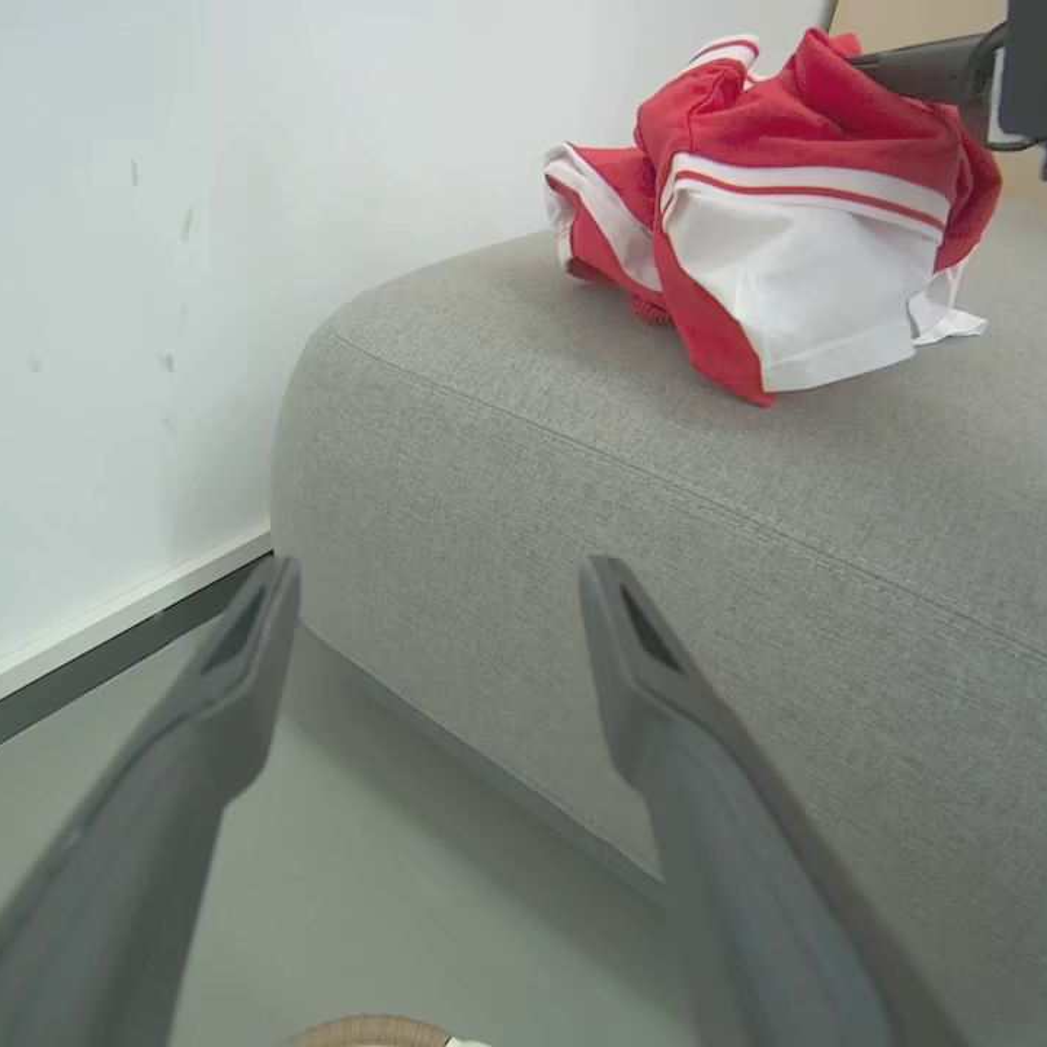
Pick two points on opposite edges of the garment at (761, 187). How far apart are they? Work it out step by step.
Physical size: about 16.2 cm
Edges: (683, 71), (881, 366)
Apparent size = sqrt((881 - 683)^2 + (366 - 71)^2) = 355 px
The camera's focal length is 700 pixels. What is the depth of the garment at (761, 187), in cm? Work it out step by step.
Depth = focal length * physical size / apparent size = 700 * 16.2 / 355 = 31.9 cm
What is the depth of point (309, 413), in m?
0.434
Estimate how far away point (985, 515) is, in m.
0.293
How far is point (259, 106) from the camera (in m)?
0.480
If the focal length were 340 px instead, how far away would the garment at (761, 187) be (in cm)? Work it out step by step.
Depth = focal length * physical size / apparent size = 340 * 16.2 / 355 = 15.5 cm
